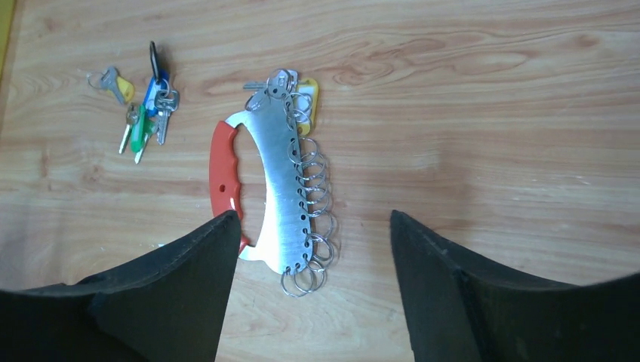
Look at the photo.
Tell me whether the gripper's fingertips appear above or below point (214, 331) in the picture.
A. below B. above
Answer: B
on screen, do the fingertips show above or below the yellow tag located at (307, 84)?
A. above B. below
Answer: B
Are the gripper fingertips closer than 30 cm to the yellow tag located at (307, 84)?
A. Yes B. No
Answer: A
